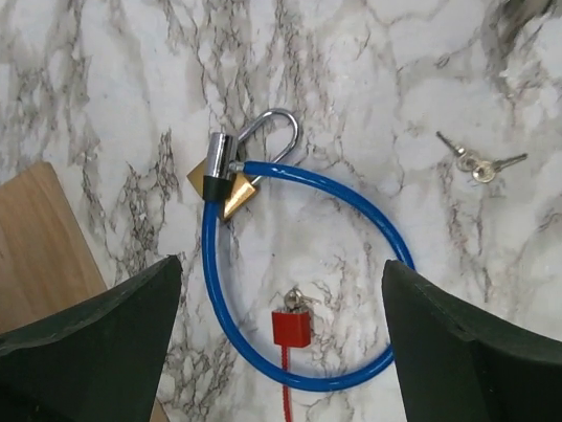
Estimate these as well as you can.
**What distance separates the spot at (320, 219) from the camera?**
0.376 m

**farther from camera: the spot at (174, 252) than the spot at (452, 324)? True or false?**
True

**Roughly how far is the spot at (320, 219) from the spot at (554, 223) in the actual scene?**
0.196 m

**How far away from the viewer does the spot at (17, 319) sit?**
0.446 m

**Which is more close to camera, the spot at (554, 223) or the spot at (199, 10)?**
The spot at (554, 223)

